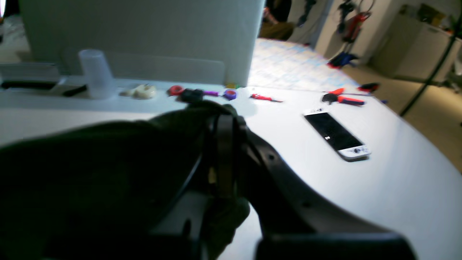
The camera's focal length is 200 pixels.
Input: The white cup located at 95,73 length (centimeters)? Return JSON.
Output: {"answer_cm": 14.6}
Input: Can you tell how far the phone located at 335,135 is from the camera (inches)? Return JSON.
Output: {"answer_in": 24.7}
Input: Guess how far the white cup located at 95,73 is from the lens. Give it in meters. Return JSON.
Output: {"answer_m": 0.576}
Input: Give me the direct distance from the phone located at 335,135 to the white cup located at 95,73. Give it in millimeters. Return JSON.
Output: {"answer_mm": 752}
